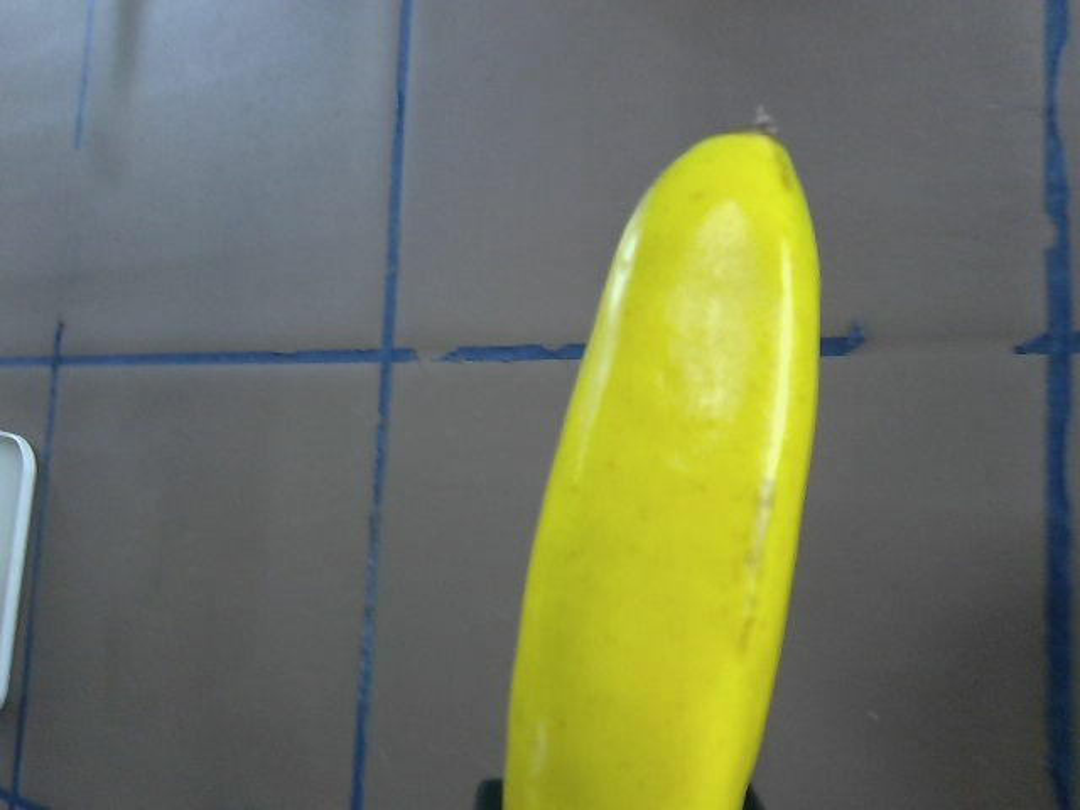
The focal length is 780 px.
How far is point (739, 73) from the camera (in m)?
0.444
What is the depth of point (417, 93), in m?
0.556
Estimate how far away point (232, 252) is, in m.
0.632
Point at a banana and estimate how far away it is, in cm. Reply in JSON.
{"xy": [653, 611], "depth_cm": 11.1}
